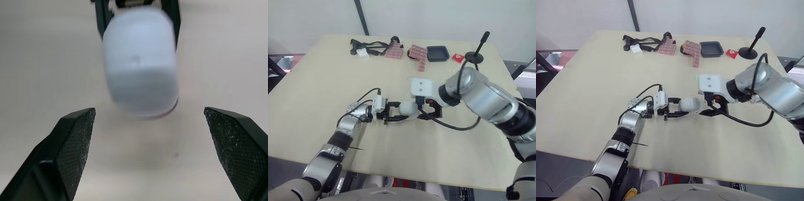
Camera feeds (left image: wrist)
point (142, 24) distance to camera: 4.2 inches
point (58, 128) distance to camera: 2.7 inches
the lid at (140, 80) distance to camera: 4.0 inches
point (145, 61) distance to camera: 4.0 inches
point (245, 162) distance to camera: 2.6 inches
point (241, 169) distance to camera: 2.7 inches
